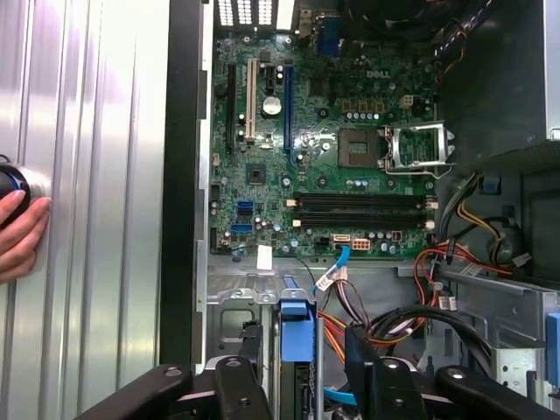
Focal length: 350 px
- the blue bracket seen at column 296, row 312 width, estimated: 2.2 cm.
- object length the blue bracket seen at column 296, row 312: 4.1 cm.
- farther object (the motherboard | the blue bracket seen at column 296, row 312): The motherboard.
